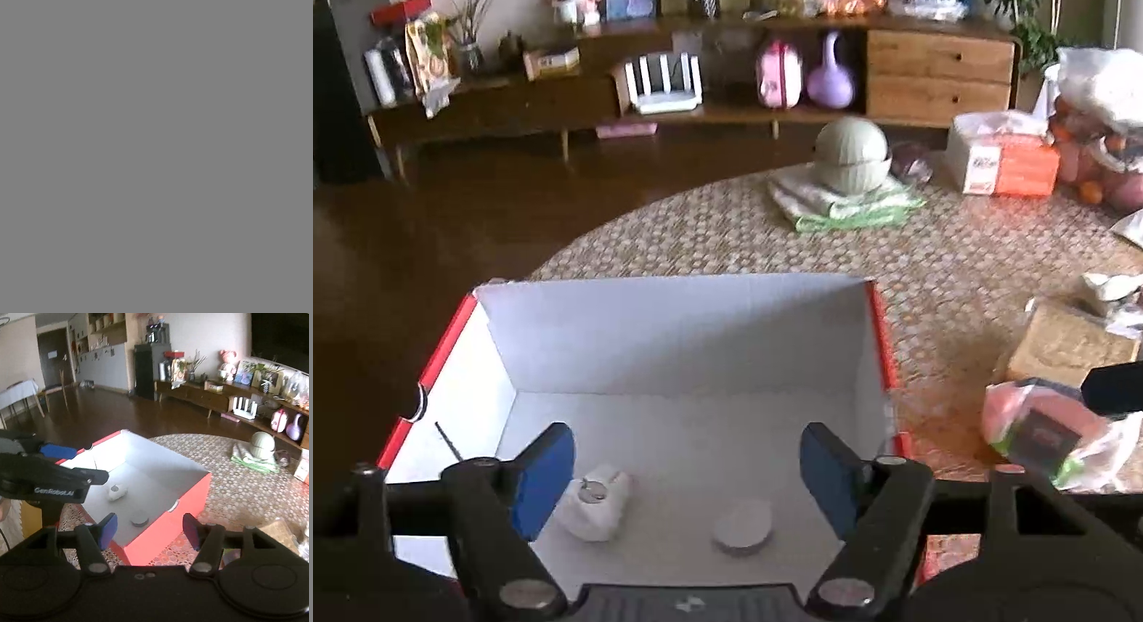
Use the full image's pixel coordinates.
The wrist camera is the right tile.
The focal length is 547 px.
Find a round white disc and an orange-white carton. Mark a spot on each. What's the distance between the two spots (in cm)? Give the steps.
Round white disc: at (743, 530), depth: about 31.1 cm
Orange-white carton: at (1006, 156), depth: about 56.0 cm
Gap in the image plane: about 47.2 cm
Depth gap = 56.0 - 31.1 = 24.9 cm
Distance = sqrt(gap in the image plane^2 + depth gap^2) = sqrt(47.2^2 + 24.9^2) = 53.4 cm
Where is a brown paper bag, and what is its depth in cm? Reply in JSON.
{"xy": [1064, 343], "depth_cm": 35.7}
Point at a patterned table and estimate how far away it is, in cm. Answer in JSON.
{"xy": [947, 271], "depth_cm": 49.7}
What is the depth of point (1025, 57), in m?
1.380
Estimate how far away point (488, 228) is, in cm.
173.1
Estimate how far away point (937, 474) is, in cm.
33.2
